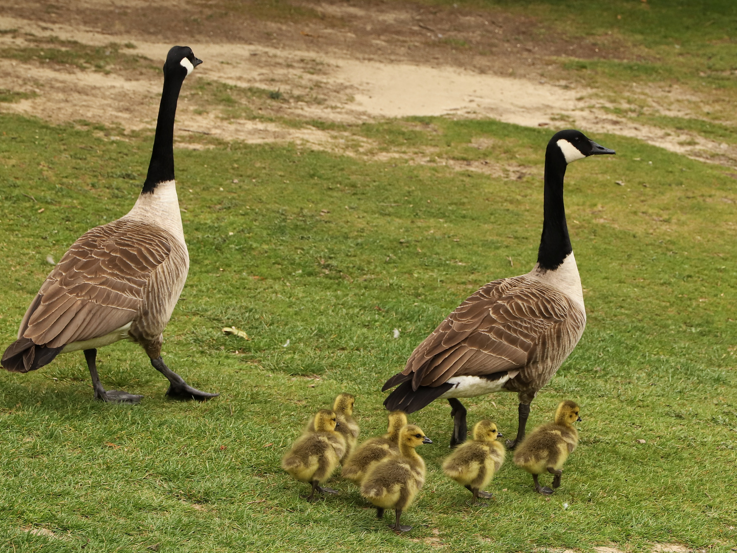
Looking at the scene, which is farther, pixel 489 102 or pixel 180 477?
pixel 489 102

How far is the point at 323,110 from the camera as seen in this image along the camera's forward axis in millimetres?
33352

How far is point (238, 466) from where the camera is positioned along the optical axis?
10632mm

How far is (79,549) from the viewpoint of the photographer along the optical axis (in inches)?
318

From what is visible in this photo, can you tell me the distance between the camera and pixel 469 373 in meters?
11.3

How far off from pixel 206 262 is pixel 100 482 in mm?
10025

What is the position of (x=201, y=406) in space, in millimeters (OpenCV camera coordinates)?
(-1390, 1079, 12659)

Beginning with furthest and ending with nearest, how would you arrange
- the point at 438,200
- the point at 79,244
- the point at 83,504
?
the point at 438,200 > the point at 79,244 > the point at 83,504

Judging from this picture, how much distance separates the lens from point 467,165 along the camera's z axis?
2963 centimetres

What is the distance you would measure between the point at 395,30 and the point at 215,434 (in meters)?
37.4

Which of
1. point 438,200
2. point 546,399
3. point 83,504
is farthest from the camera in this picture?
point 438,200

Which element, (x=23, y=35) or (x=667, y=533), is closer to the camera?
(x=667, y=533)

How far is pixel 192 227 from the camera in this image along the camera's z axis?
21.1 meters

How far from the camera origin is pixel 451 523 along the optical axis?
9.79 meters

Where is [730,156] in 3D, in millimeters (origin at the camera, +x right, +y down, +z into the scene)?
(7864, -2607, 32974)

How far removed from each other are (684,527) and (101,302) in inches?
181

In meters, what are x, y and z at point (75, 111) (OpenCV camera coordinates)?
(-5.44, -3.06, 28.29)

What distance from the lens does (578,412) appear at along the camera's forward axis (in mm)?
12214

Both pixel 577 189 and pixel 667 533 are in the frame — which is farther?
pixel 577 189

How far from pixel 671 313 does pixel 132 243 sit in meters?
9.15

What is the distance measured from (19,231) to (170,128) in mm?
5295

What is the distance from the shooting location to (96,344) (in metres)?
11.8

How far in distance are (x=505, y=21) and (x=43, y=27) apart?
62.8 ft
